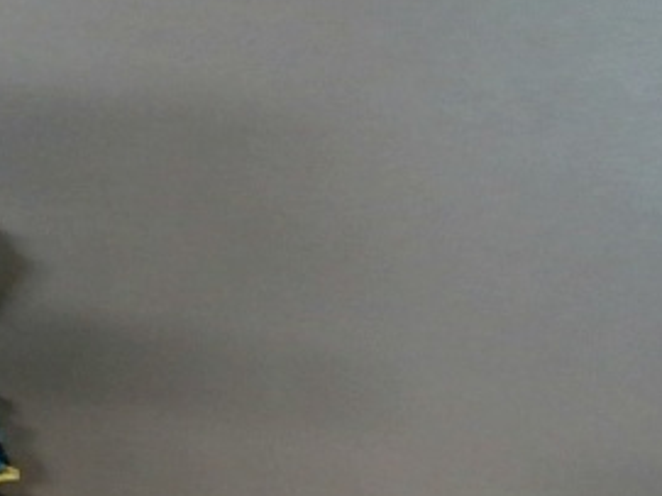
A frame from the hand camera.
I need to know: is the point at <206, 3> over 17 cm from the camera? Yes.
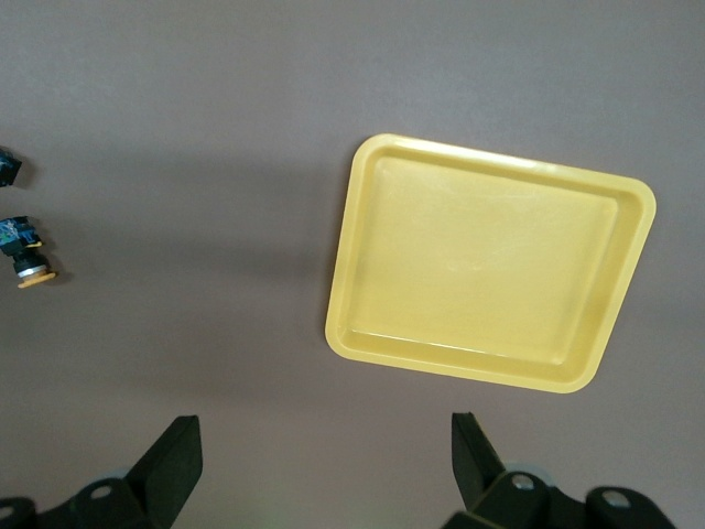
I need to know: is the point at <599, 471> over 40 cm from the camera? Yes.
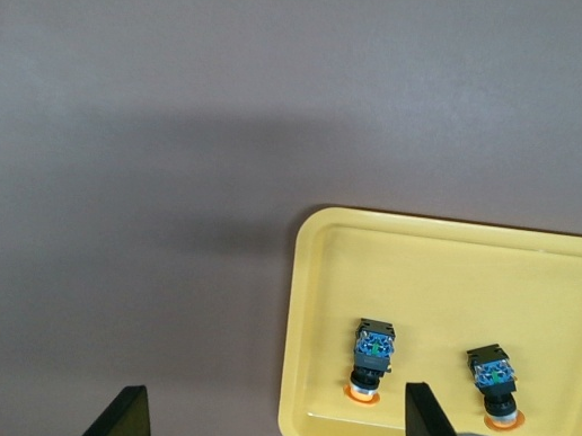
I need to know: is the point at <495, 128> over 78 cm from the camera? No.
